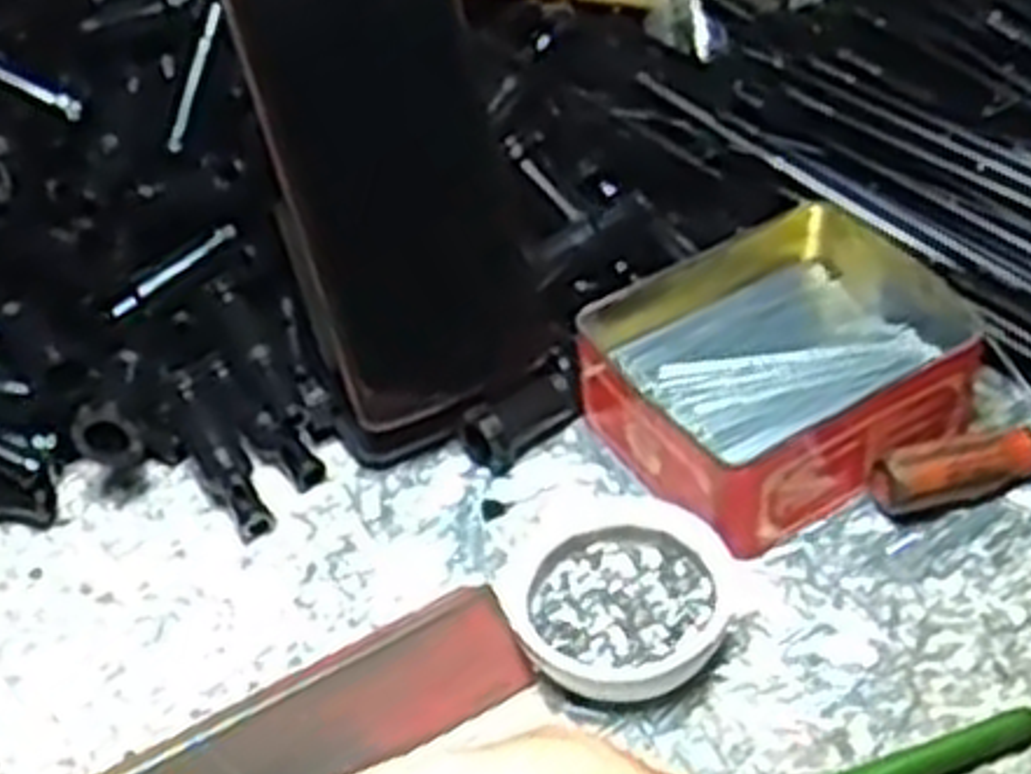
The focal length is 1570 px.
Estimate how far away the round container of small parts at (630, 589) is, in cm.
52.3
